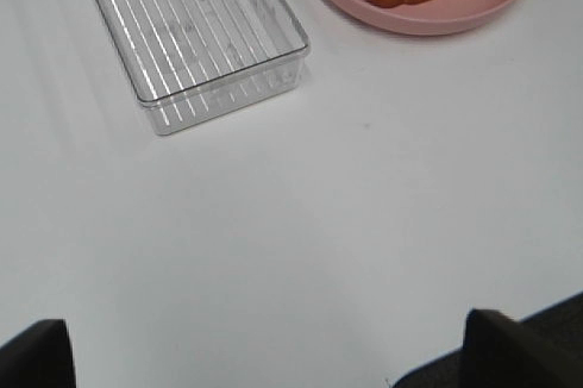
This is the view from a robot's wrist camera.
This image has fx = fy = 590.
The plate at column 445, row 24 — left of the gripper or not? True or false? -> False.
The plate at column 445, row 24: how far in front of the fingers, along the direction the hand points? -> About 0.388 metres.
